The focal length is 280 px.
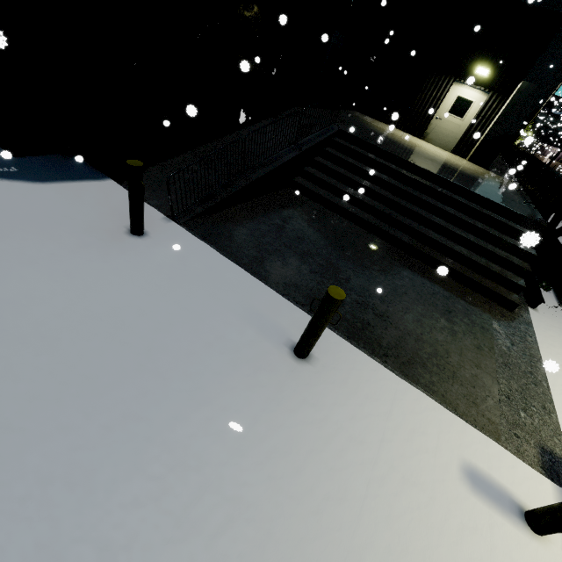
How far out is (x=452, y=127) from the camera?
42.0ft

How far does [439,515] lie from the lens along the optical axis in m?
2.81

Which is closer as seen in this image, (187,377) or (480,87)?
(187,377)

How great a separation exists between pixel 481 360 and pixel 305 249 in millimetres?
3770

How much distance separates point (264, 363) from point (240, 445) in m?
0.98

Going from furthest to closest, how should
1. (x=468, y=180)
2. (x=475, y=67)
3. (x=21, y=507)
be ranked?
(x=475, y=67), (x=468, y=180), (x=21, y=507)

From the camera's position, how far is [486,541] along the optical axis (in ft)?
9.05

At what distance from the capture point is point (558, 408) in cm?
473

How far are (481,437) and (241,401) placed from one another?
317cm

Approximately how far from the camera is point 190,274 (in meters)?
4.25

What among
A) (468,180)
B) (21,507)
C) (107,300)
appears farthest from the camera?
(468,180)

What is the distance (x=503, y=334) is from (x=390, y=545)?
16.6 feet

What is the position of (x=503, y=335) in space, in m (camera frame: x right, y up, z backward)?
(4.55, -1.12, -5.74)

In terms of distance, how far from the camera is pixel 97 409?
2.60m

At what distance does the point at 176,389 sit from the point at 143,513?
3.33 ft

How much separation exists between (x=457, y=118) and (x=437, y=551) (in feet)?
50.4

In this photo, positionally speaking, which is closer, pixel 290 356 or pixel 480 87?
pixel 290 356

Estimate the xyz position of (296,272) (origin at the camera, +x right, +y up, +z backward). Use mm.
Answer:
(285, 155, -5207)

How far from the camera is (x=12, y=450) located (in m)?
2.23

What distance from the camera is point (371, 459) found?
9.91 ft

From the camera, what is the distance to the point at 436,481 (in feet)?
10.0

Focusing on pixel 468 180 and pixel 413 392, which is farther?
pixel 468 180

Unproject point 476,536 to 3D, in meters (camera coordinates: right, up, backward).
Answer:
(1.93, -2.52, -2.77)
